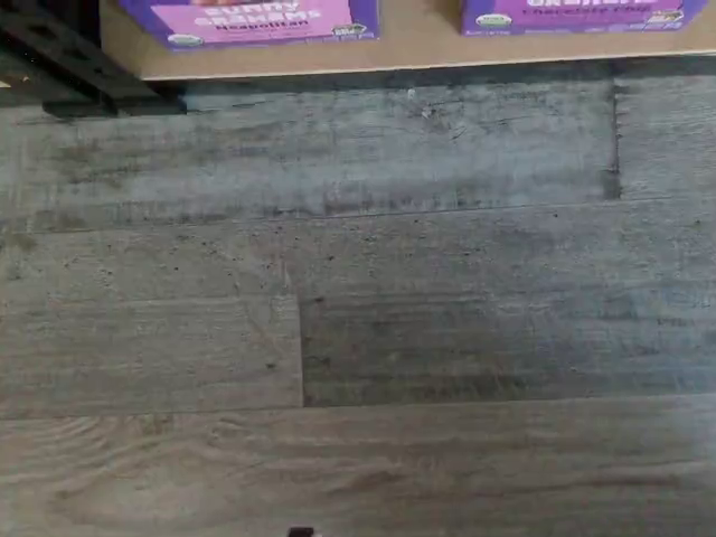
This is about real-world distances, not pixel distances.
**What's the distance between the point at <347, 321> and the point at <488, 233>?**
124 mm.

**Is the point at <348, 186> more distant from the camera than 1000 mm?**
Nope.

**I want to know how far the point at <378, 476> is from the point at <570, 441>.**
142 mm.

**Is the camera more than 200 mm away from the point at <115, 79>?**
Yep.

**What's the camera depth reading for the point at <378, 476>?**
503 mm.

